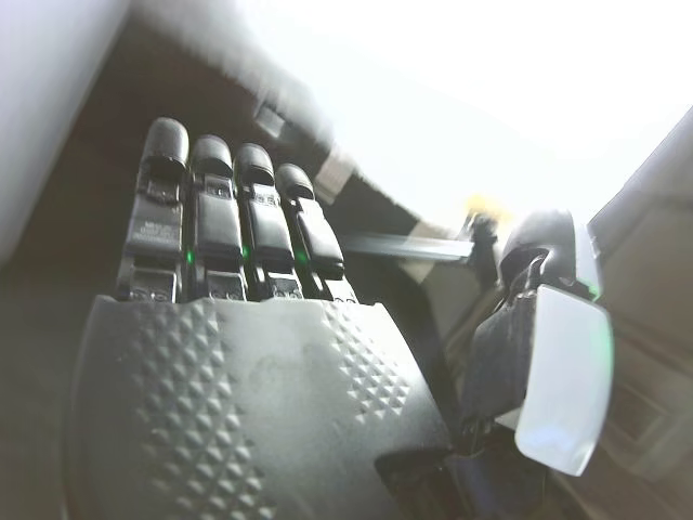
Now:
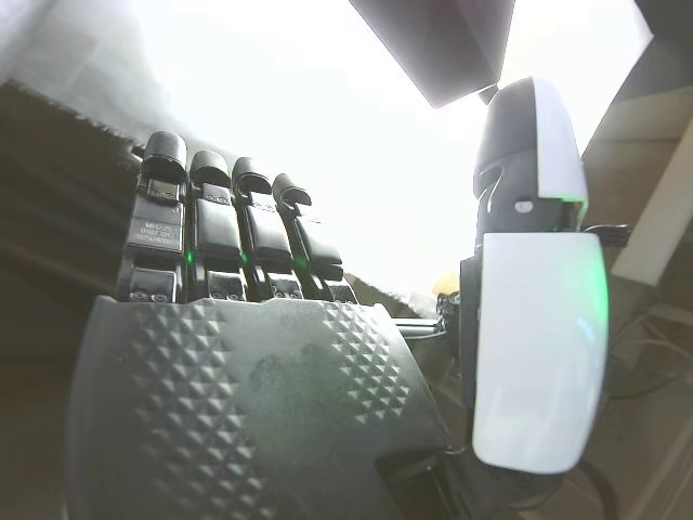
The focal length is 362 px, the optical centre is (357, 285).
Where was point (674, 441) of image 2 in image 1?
out of view
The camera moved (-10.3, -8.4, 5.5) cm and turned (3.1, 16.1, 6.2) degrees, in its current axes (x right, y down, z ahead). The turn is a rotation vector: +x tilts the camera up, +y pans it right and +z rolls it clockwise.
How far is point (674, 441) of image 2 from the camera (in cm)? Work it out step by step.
Same point in image 1: out of view, so can't triangulate
Depth: about 162.5 cm
